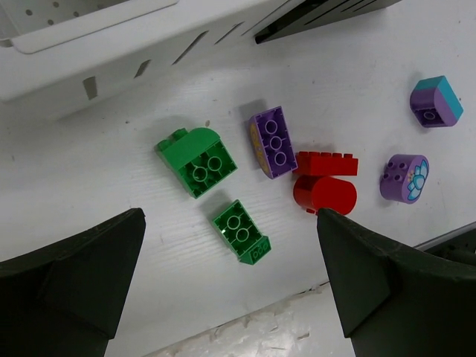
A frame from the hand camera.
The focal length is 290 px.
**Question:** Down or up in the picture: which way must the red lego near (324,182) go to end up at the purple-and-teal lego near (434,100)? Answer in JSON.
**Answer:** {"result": "up"}

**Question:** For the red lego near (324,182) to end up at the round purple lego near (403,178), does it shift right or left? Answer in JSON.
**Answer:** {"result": "right"}

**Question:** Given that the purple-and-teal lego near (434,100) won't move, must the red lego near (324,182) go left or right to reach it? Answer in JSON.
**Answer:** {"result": "right"}

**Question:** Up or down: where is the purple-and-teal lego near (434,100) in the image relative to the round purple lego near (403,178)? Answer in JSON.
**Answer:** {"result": "up"}

